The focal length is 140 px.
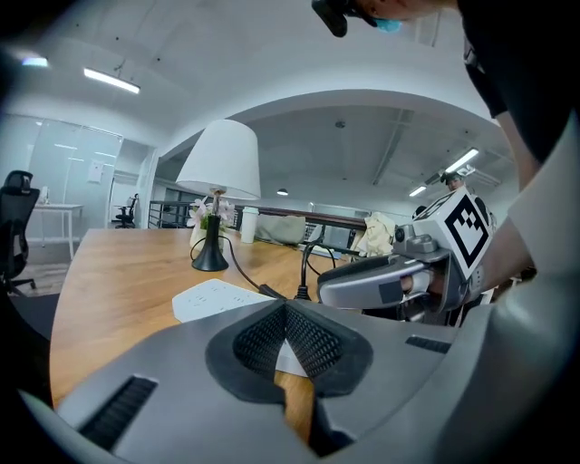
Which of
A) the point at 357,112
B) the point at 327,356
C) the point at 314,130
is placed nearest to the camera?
the point at 327,356

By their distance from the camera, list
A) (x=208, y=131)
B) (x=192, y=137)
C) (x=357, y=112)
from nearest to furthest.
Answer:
1. (x=208, y=131)
2. (x=192, y=137)
3. (x=357, y=112)

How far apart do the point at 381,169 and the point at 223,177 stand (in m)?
5.137

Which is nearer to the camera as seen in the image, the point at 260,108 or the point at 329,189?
the point at 260,108

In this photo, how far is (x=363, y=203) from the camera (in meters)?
5.129

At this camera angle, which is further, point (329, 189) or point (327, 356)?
point (329, 189)

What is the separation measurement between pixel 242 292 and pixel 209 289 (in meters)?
0.049

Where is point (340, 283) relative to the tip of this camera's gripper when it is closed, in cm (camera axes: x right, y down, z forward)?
(4.1, -0.6, 0.7)

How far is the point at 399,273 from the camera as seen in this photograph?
0.298 ft

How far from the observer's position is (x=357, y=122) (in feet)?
7.387

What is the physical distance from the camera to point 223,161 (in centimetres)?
23.8

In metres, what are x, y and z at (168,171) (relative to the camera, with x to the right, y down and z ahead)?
(-4.475, -2.276, 3.902)

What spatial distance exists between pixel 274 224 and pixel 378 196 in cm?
569.4

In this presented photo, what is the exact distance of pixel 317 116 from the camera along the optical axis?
2.317 metres

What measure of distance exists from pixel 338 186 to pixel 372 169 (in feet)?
5.205

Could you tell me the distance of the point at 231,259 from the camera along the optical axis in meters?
0.412

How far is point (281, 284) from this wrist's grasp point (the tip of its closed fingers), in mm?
204

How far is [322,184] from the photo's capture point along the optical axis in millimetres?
5410

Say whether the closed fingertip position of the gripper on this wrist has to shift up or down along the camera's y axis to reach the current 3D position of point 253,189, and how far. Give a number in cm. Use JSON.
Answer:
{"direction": "up", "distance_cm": 14.8}

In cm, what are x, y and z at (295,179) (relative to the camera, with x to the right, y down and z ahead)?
(35.7, -222.7, 556.7)

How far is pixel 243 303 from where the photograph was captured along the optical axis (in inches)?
6.47

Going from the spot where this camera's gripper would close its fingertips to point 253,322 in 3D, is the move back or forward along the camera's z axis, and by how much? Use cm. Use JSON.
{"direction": "back", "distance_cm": 4.3}

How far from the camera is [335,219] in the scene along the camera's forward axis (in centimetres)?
91.3

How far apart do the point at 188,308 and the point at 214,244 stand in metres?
0.215

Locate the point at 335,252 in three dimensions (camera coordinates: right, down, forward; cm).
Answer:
(28.5, 11.9, 77.5)

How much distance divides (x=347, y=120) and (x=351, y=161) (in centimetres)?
169.7

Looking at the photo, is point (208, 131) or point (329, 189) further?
point (329, 189)
